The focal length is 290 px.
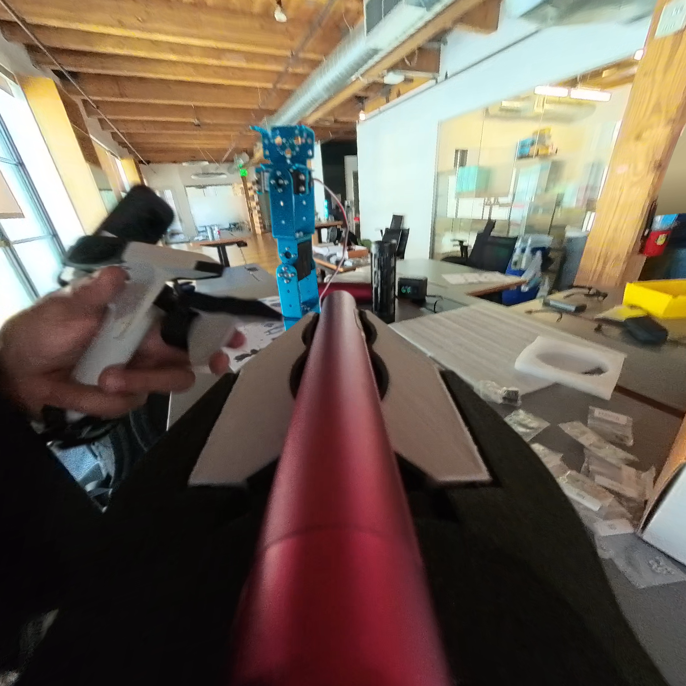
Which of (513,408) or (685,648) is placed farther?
(513,408)

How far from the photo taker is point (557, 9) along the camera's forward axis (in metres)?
2.001

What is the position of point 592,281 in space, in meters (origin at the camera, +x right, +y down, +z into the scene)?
(1.888, -0.466, 2.174)

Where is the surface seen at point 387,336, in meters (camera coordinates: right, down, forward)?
(0.017, -0.003, 0.112)

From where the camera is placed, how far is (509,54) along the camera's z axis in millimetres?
3607

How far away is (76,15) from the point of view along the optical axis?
2.913 meters

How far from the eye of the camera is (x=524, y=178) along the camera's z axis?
389.9 centimetres

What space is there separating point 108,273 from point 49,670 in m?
0.192

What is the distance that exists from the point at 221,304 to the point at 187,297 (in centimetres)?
2.9

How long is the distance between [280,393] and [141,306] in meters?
0.134

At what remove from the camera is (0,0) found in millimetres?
2266

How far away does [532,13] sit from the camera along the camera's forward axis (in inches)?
79.63

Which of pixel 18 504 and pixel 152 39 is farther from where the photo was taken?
pixel 152 39

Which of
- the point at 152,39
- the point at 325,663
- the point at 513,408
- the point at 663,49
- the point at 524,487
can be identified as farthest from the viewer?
the point at 152,39

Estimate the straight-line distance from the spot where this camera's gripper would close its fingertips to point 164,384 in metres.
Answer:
0.147

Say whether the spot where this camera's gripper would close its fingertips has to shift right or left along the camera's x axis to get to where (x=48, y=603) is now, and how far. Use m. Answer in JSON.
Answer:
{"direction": "left", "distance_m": 0.197}

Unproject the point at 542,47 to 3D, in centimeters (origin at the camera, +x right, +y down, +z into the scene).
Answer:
(228.8, -338.6, 330.0)

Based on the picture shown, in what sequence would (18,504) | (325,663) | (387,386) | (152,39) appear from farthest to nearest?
(152,39) > (18,504) > (387,386) > (325,663)

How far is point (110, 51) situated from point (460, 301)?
5378 mm

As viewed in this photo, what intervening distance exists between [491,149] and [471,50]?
4.274ft

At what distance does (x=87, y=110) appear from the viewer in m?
4.789

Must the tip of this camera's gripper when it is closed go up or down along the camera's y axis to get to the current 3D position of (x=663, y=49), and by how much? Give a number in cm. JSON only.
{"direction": "up", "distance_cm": 163.4}

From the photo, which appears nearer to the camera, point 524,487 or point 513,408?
point 524,487

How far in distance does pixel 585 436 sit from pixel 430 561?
395 mm

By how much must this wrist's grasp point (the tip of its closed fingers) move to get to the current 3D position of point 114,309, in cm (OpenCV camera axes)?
(-14.2, -0.6, 2.7)

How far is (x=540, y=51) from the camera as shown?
10.896 ft

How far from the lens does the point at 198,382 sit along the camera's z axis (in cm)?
49.9
